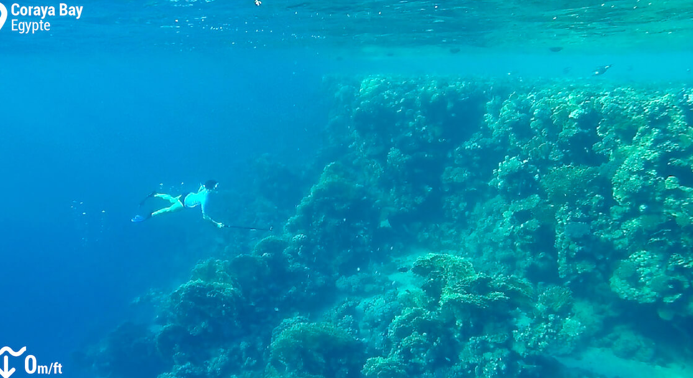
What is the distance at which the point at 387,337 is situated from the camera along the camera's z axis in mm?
11497

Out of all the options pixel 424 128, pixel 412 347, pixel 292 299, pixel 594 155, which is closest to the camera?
pixel 412 347

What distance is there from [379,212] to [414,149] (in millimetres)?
3269

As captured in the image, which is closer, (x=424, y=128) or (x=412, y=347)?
(x=412, y=347)

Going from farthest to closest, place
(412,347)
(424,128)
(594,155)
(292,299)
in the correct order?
(424,128) → (292,299) → (594,155) → (412,347)

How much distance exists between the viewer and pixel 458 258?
11.1 meters

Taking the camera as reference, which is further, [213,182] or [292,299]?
[292,299]

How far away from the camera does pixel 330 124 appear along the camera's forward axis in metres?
28.5

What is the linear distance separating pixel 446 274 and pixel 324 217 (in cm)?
740

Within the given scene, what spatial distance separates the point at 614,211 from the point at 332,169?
11555 millimetres

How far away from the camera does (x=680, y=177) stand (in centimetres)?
974

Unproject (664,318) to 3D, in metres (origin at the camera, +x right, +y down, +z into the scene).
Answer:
(7.78, 3.17, 9.68)

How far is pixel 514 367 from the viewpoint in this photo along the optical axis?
9393 mm

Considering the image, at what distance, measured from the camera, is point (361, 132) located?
2016 centimetres

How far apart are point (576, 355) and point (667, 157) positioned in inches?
218

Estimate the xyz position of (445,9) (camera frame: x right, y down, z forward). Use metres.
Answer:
(5.09, -9.27, 20.48)

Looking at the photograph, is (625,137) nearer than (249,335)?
Yes

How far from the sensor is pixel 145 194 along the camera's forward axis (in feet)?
129

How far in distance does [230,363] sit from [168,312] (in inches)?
185

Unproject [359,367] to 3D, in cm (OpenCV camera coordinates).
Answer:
(38, 518, 1137)

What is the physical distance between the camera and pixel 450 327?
1019cm

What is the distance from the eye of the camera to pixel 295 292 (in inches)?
585

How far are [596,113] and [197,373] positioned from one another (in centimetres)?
1534
